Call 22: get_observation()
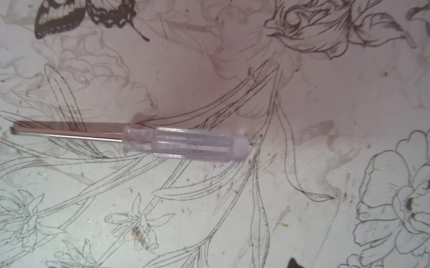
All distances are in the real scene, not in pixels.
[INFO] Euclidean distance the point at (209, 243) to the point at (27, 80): 15.4 cm
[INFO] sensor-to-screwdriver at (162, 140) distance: 15.3 cm
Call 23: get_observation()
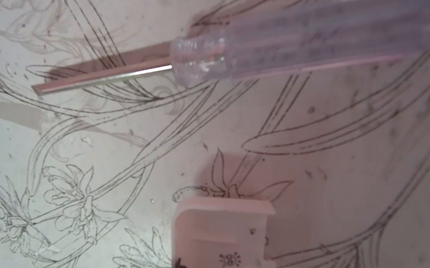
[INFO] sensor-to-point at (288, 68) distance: 8.6 cm
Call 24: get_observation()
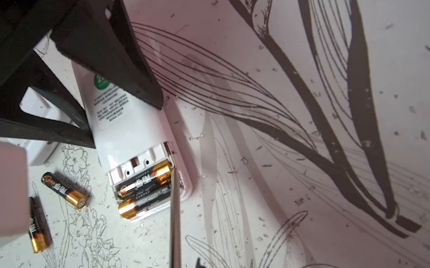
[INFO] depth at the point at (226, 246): 14.9 cm
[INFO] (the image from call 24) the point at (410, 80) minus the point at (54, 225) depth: -3.9 cm
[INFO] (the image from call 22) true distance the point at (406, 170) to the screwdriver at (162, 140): 16.5 cm
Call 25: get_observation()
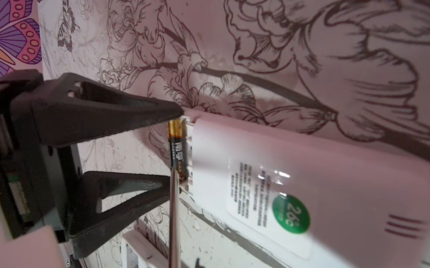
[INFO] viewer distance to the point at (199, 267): 8.7 cm
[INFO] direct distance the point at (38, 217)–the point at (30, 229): 0.9 cm
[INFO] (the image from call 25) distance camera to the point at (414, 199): 8.6 cm
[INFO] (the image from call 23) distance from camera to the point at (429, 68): 8.0 cm
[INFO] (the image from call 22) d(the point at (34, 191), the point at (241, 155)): 13.8 cm
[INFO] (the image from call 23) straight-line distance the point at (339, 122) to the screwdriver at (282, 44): 2.9 cm
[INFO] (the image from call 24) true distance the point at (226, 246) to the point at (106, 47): 12.3 cm
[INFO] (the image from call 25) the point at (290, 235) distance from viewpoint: 11.0 cm
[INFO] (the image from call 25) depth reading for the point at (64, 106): 10.7 cm
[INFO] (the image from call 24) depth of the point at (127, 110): 15.4 cm
